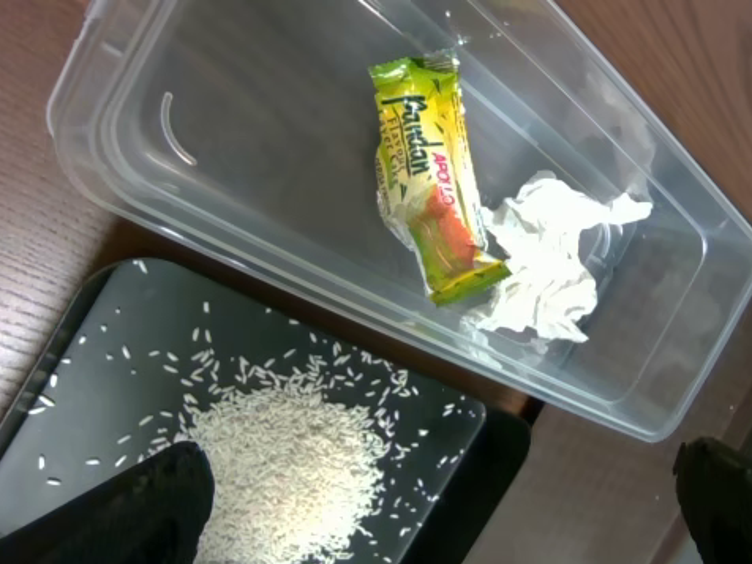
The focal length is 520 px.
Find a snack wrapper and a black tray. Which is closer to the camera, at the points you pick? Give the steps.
Snack wrapper: at (427, 184), depth ≈ 26.3 cm
Black tray: at (136, 308), depth ≈ 23.7 cm
Compare the depths: 23.7 < 26.3
Closer: black tray
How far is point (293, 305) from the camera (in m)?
0.275
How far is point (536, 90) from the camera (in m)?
0.293
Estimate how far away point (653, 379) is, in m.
0.311
